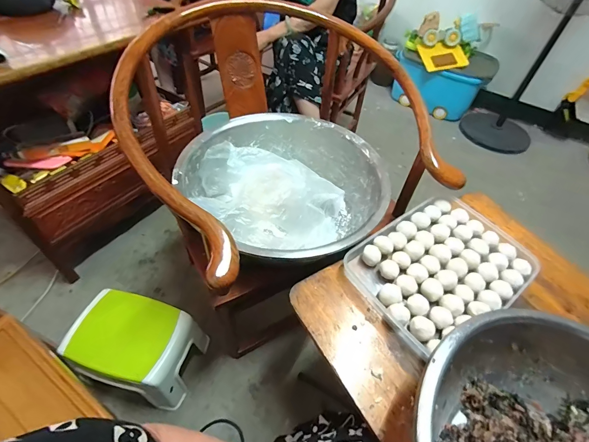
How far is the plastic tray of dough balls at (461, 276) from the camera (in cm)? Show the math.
Opposite edges: (380, 315), (505, 232)
Physical size: about 29.9 cm
Apparent size = sqrt((505 - 380)^2 + (315 - 232)^2) = 150 px
Focal length: about 310 px
Distance from the camera = focal length * physical size / apparent size = 310 * 29.9 / 150 = 61.8 cm
